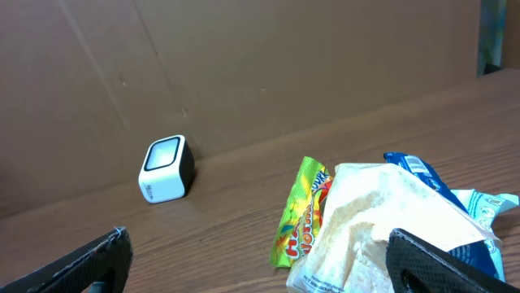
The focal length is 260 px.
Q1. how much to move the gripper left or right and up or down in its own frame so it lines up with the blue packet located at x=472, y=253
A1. Shift 0.154 metres to the right and 0.077 metres down.

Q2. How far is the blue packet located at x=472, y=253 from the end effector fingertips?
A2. 0.185 metres from the fingertips.

